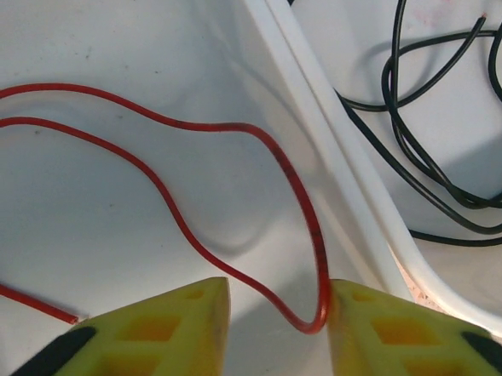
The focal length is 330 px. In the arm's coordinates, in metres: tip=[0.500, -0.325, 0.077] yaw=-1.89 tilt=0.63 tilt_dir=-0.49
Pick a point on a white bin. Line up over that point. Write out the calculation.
White bin: at (188, 43)
Spot straight below the gripper: (263, 270)
Gap right in the picture ≈ -0.035 m
Gap up in the picture ≈ 0.103 m
Picture right, in the arm's axes = (cos(yaw), sin(yaw)) = (cos(-1.89), sin(-1.89)) = (-0.314, -0.949)
Picture up, in the arm's axes = (-sin(yaw), cos(yaw)) = (0.949, -0.314)
Move = gap right × picture right + gap up × picture up = -0.035 × (-0.314, -0.949) + 0.103 × (0.949, -0.314) = (0.109, 0.001) m
New position = tip + move = (0.500, -0.325) + (0.109, 0.001) = (0.609, -0.324) m
Distance to move = √(0.109² + 0.001²) = 0.109 m
Already lined up (within 0.02 m)? 0.109 ≥ 0.02, so no
